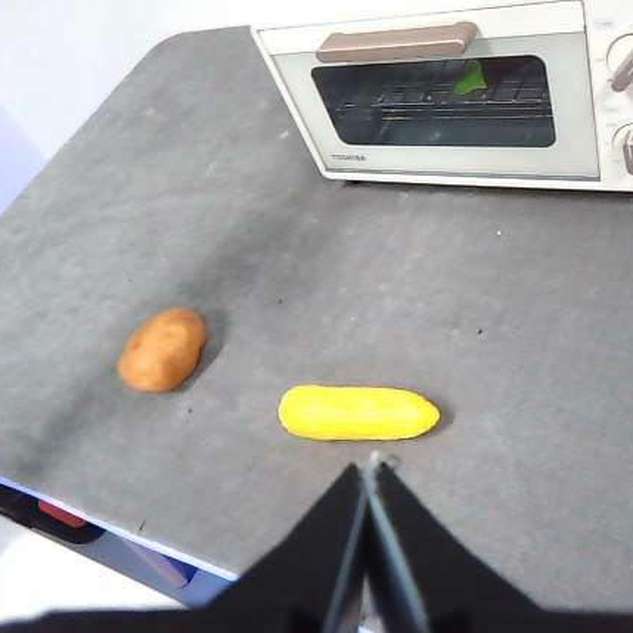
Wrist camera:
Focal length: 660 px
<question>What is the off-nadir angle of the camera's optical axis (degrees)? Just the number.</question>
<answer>45</answer>
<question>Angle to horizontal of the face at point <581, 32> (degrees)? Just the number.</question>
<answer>89</answer>
